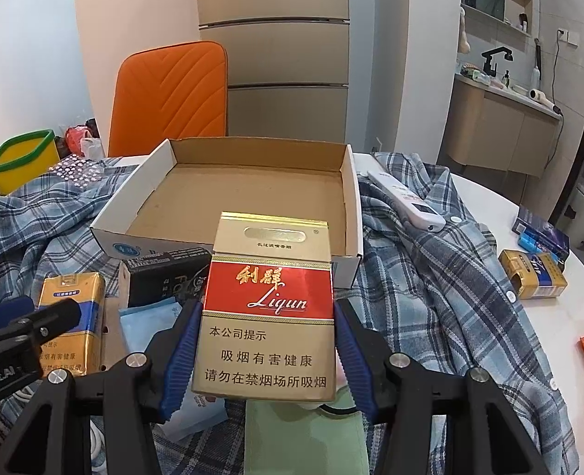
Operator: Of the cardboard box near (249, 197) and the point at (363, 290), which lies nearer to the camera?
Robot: point at (363, 290)
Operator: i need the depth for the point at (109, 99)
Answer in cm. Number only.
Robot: 131.9
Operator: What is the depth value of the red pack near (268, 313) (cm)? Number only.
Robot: 11.1
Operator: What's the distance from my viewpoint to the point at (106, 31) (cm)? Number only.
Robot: 102.6
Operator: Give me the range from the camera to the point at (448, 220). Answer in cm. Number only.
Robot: 26.2
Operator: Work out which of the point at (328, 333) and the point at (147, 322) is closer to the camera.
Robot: point at (328, 333)
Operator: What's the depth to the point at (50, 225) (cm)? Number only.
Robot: 24.9
